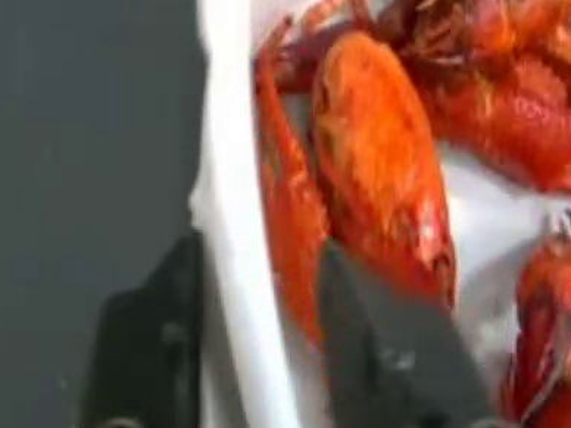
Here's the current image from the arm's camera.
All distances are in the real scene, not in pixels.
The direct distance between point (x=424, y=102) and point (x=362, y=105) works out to 32 millimeters.
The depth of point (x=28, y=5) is 191 millimeters.
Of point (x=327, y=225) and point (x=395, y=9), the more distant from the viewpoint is point (x=395, y=9).
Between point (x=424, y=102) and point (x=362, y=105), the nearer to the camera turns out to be point (x=362, y=105).
